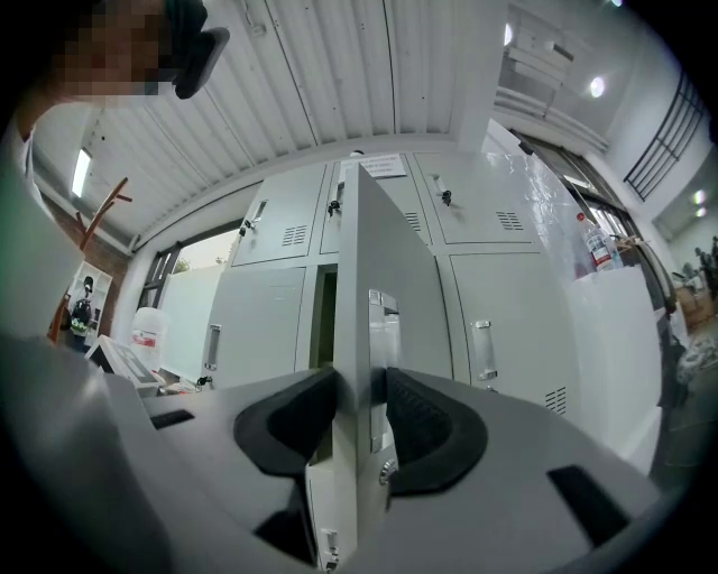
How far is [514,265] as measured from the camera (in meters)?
0.304

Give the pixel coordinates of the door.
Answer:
[394,247]

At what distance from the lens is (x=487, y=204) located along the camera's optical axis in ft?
1.243

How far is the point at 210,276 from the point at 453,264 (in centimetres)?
219.6

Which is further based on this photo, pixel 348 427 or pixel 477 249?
pixel 477 249

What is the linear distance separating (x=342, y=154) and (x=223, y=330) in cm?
156.2

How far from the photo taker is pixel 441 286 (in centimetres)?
31.6

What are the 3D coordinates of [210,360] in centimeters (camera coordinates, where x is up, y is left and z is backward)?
(-17.8, 35.4, -30.1)

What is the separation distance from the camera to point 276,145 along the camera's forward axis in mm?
1249

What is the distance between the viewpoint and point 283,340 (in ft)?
1.051

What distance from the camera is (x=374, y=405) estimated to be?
0.333ft

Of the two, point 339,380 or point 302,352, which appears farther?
point 302,352

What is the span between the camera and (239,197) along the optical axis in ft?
4.881

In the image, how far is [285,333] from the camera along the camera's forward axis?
0.326 m

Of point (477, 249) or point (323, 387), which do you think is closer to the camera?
point (323, 387)

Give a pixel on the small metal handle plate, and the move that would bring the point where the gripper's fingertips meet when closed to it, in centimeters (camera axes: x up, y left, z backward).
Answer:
(381,320), offset (2.7, -2.3, -1.7)

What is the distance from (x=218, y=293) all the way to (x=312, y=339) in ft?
0.998

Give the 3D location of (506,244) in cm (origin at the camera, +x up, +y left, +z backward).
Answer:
(9.6, -34.9, -32.5)
